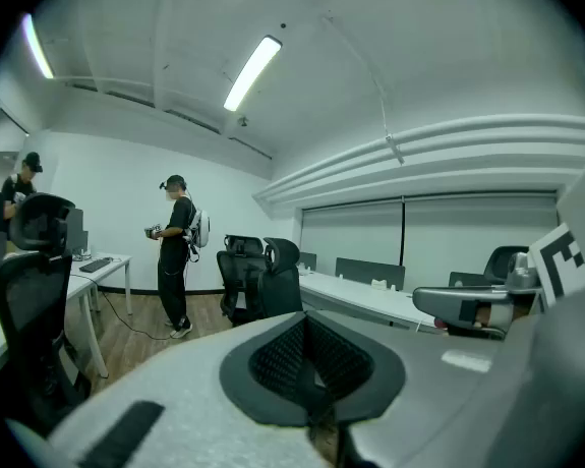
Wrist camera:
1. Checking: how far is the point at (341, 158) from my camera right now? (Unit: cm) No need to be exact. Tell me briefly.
Around 141 cm.
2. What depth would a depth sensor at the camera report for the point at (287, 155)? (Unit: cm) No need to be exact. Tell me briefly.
That's 304 cm.
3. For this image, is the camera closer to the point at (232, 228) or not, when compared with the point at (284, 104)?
No
